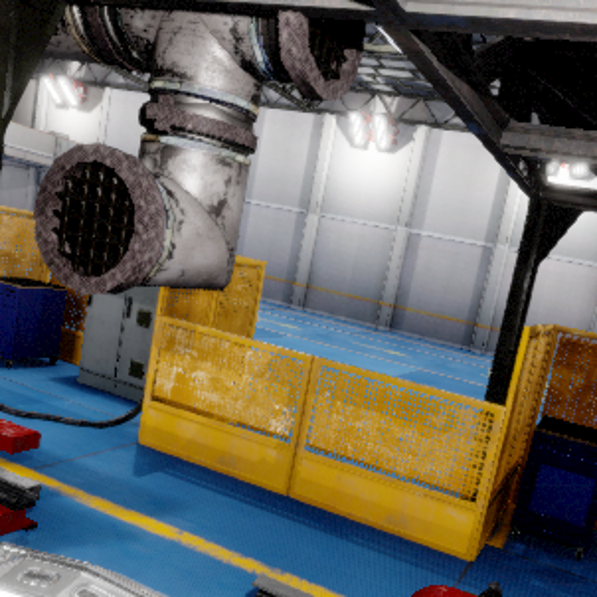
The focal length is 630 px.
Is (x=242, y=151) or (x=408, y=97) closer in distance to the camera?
(x=242, y=151)

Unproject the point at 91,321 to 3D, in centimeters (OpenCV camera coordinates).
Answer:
(-285, 38, 951)

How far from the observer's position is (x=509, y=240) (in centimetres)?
2285

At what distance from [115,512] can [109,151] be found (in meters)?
3.89

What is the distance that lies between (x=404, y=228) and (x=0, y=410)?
19.1m

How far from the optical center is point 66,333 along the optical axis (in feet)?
35.5

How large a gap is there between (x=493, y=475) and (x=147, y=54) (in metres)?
4.34

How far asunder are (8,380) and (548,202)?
291 inches

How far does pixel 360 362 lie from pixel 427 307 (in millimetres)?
9244

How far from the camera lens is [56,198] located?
9.30 feet

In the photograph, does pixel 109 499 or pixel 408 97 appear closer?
pixel 109 499

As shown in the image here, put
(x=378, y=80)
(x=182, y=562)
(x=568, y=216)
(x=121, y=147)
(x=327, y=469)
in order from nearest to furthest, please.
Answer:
1. (x=182, y=562)
2. (x=568, y=216)
3. (x=327, y=469)
4. (x=378, y=80)
5. (x=121, y=147)

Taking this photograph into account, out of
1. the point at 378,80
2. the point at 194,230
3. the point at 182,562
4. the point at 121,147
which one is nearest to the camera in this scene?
the point at 194,230

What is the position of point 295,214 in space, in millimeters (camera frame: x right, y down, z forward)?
(50, -3413, 27448)

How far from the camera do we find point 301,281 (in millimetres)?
26977

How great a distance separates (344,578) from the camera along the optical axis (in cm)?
493

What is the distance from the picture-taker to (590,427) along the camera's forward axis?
654 centimetres

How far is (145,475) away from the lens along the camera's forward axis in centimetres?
651

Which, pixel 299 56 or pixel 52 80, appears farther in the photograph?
pixel 52 80

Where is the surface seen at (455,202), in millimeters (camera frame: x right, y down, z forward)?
(6101, -3598, 24070)

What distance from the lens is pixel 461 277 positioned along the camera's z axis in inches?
940

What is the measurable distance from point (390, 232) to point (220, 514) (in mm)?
20553

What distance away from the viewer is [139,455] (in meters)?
7.05
